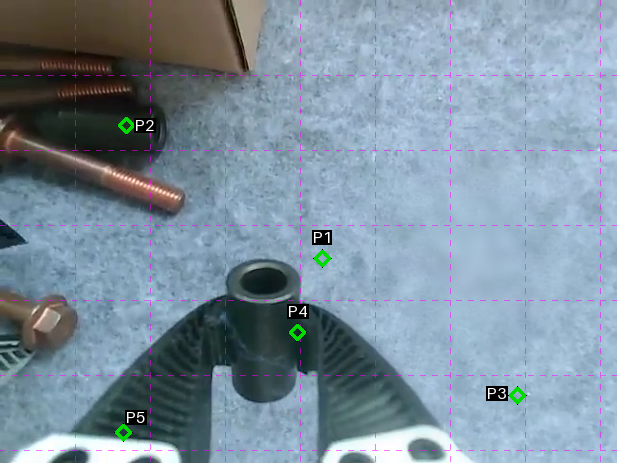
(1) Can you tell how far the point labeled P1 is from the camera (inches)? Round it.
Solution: The camera sees the point labeled P1 at a depth of 7 inches.
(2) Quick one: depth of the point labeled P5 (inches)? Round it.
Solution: From where the picture was taken, the point labeled P5 is about 3 inches away.
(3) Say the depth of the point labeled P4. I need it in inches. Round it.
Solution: From the viewpoint of this photo, the point labeled P4 is 4 inches away.
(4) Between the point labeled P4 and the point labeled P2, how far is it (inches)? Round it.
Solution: A straight line from the point labeled P2 to the point labeled P4 would be 4 inches long.
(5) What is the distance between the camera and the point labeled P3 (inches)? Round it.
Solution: Measured from the camera, the point labeled P3 is 6 inches away.
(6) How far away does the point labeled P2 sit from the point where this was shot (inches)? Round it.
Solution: The photo places the point labeled P2 at a depth of 6 inches.
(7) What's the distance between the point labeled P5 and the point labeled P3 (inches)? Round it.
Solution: From the point labeled P5 to the point labeled P3 it is 5 inches.
